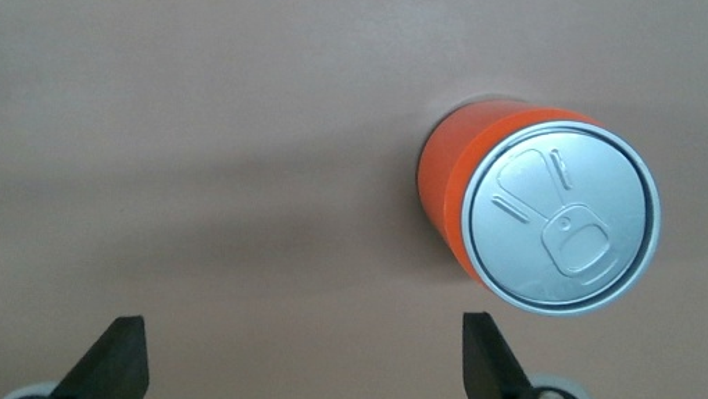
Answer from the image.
Measured across, the grey lid comes to 16.2 cm.
